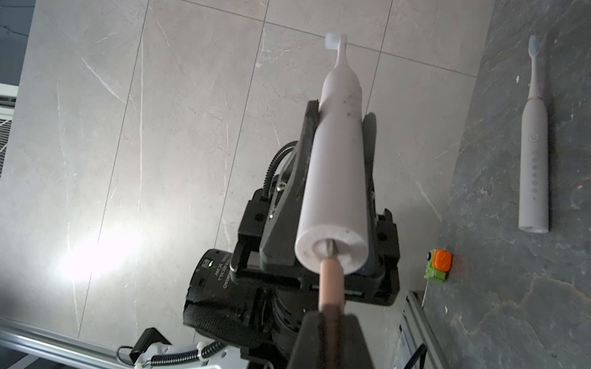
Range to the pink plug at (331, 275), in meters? 0.101 meters
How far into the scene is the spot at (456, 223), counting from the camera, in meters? 0.496 meters
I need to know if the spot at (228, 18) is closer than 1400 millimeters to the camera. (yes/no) Yes
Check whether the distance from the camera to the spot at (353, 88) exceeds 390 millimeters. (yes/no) No
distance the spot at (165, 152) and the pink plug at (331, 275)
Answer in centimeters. 67.5 centimeters
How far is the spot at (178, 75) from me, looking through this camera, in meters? 0.680 meters
